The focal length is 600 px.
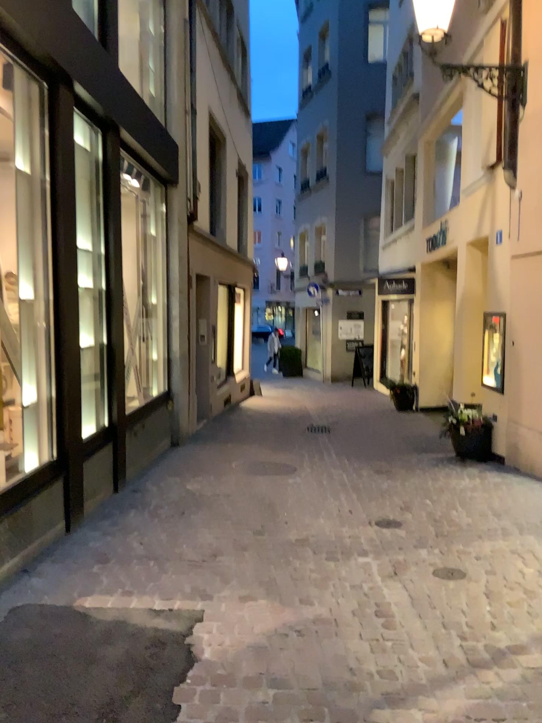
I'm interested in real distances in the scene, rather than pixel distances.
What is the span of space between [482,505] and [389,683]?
8.20ft

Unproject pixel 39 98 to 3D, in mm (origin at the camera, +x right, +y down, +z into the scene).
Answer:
(-1440, -1591, 3740)

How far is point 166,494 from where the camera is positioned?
16.2ft

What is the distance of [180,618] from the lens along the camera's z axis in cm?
285

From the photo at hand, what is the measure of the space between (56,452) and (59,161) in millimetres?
1916

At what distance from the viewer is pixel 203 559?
3602mm

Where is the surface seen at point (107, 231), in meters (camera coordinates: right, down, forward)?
(-1.36, -1.02, 5.00)

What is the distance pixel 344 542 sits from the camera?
3.96m

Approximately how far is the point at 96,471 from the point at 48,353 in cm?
130

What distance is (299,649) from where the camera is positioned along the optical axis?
261 centimetres

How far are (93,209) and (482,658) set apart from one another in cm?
398

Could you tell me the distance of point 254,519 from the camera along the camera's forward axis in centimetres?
436

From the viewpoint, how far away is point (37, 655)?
2.49m

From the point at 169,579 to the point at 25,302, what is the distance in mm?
1966

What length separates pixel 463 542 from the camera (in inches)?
156

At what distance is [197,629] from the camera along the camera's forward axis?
2.75 metres

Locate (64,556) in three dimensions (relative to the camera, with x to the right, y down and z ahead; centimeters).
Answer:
(-122, 121, 358)
